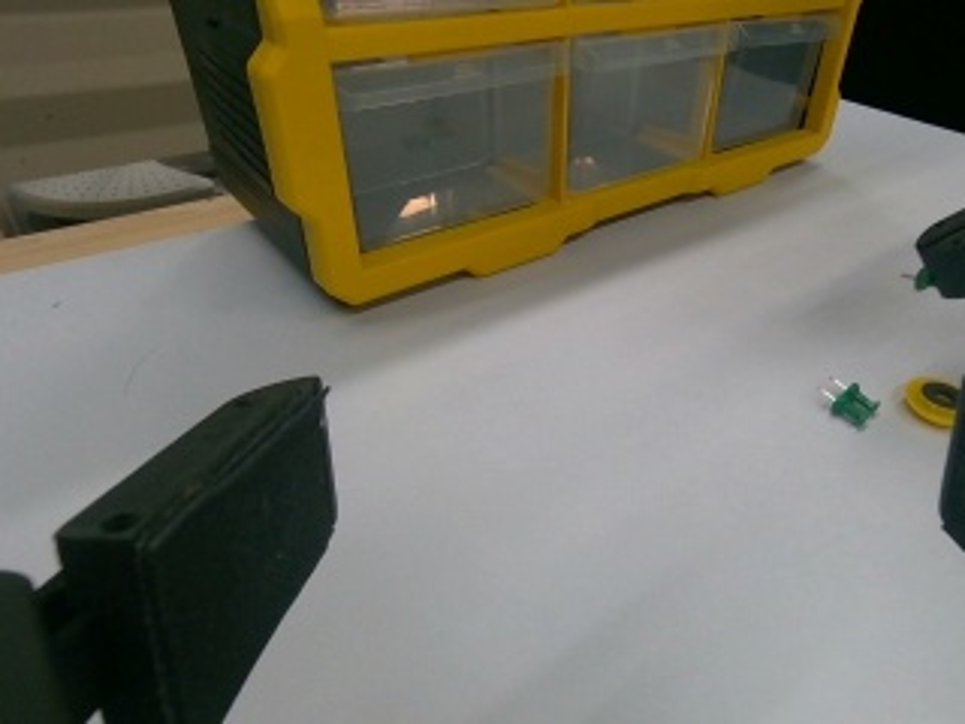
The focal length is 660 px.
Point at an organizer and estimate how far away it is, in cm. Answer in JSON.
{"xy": [441, 128], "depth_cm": 29.4}
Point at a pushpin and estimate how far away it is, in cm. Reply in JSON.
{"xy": [851, 405], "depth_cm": 25.9}
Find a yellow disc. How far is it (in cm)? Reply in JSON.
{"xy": [927, 393], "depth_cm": 26.9}
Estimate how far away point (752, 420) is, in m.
0.257
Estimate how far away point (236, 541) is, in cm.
6.6
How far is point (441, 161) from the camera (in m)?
0.304
